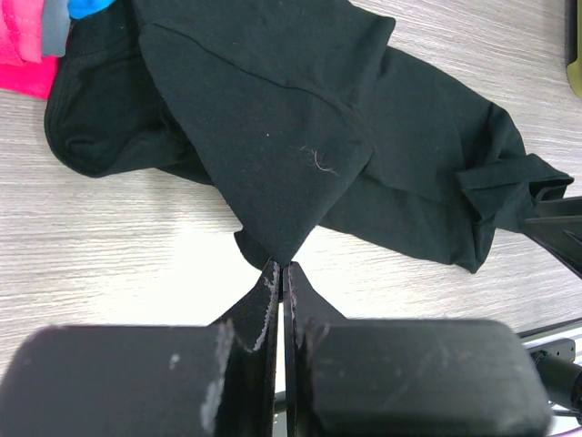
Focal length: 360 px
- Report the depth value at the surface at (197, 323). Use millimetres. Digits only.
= 317
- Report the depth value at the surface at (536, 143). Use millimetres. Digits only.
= 523
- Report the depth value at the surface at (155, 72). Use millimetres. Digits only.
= 260
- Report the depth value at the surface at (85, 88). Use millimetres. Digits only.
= 262
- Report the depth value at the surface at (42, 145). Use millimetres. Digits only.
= 262
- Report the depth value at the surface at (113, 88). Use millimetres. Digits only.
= 270
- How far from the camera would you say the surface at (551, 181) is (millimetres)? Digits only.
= 442
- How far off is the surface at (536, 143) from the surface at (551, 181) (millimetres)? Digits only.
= 111
